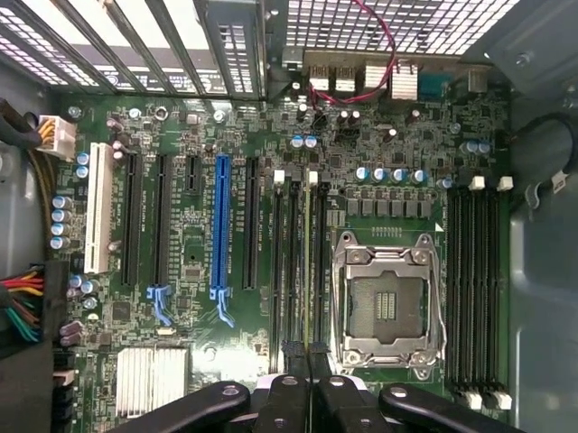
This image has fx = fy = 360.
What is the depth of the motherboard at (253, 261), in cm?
25.1
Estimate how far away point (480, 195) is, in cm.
24.7
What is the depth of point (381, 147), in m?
0.26
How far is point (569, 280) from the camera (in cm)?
20.8
